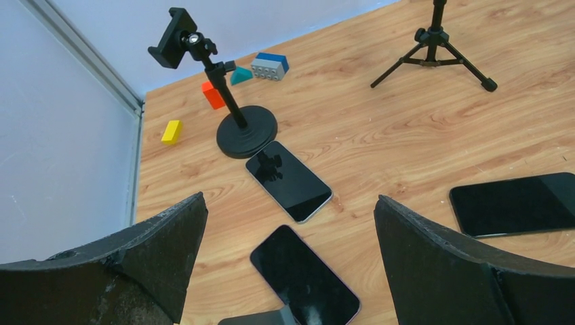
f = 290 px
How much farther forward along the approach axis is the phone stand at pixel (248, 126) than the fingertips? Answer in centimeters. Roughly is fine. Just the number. 30
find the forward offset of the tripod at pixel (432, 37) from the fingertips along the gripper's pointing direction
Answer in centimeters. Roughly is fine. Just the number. 37
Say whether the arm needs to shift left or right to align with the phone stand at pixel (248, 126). left
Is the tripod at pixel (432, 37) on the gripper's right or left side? right
